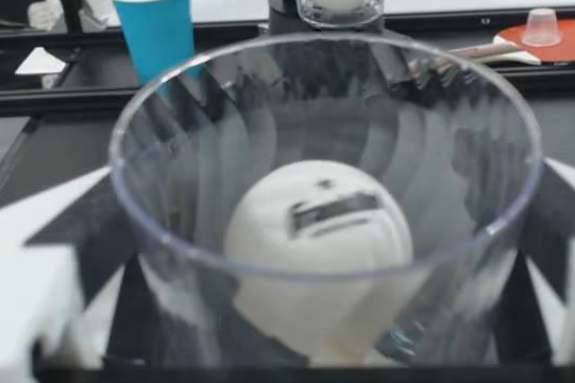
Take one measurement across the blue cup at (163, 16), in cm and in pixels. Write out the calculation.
Actual size ≈ 7.7 cm
Edges: (123, 33), (189, 6)
Apparent size = sqrt((189 - 123)^2 + (33 - 6)^2) = 71 px
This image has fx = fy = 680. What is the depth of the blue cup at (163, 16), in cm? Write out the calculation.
Depth = focal length * actual size / apparent size = 680 * 7.7 / 71 = 73.7 cm
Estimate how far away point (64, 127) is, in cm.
69.3
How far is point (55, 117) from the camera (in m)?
0.71
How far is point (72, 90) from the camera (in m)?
0.72
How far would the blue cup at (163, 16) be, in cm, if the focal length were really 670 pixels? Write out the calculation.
Depth = focal length * actual size / apparent size = 670 * 7.7 / 71 = 72.7 cm
